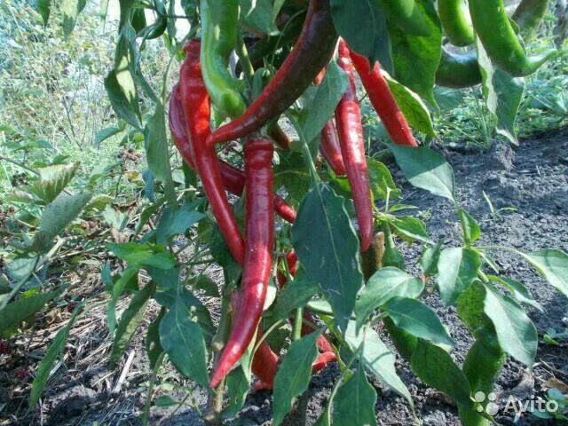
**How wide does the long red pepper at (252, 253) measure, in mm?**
23 millimeters.

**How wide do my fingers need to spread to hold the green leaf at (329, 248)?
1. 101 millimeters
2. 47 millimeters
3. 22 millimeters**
2

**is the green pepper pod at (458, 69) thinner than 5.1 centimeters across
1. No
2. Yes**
2

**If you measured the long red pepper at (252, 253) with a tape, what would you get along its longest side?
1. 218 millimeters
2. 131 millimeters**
1

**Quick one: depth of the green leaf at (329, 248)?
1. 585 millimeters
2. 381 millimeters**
1

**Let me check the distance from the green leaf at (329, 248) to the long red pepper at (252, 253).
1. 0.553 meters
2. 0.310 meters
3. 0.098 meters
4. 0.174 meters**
3

